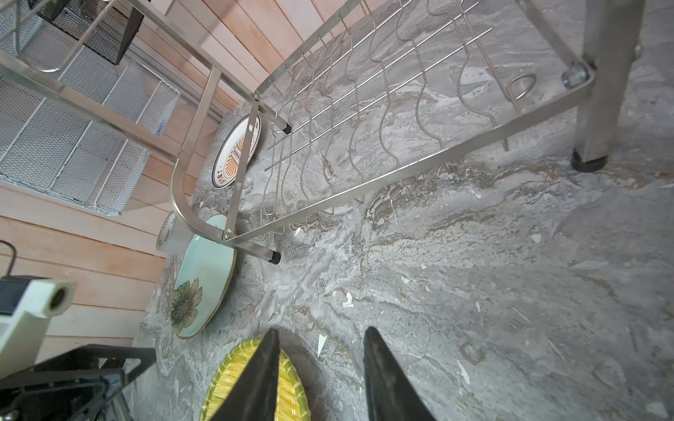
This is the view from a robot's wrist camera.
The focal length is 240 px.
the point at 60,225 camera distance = 21.1 in.
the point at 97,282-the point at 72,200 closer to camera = The point at 72,200.
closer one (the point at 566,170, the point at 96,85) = The point at 566,170.
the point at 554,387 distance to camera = 5.2 in.
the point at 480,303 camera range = 6.5 in.
